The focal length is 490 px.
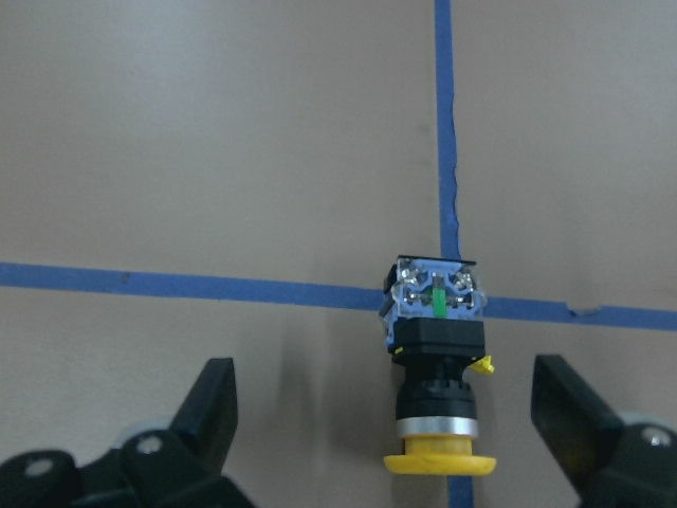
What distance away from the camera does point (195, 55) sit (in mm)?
271

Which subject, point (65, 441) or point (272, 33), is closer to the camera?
point (65, 441)

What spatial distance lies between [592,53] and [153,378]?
322mm

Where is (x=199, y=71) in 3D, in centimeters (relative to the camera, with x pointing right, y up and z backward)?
(-7.7, 10.1, -26.8)

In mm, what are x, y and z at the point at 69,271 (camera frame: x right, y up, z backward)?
(-120, -7, -217)

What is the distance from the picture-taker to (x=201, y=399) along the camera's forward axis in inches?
4.77

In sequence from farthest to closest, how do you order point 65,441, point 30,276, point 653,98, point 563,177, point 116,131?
point 653,98 > point 563,177 > point 116,131 > point 30,276 > point 65,441

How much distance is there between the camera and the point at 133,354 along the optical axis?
208 mm

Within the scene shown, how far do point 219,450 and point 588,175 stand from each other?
9.76 inches

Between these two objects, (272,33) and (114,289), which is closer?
(114,289)

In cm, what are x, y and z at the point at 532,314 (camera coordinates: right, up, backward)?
(9.3, -2.9, -23.8)

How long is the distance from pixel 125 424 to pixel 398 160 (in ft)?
0.589

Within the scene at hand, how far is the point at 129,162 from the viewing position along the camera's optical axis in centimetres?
24.2

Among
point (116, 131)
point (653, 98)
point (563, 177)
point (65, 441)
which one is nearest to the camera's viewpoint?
point (65, 441)

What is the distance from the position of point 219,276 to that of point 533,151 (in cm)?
18.6

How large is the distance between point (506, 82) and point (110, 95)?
0.223 metres

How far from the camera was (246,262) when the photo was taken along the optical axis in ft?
0.755

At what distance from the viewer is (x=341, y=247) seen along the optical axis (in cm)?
24.0

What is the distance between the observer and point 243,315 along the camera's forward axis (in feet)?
0.724

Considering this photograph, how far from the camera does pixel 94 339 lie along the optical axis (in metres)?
0.209

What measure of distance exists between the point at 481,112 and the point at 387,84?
57 millimetres

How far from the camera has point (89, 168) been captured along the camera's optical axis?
238 millimetres
